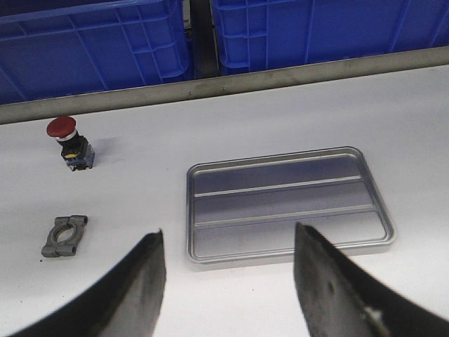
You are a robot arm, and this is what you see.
The straight-line distance between the gripper tips and the tray at <247, 203> is 31.8 centimetres.
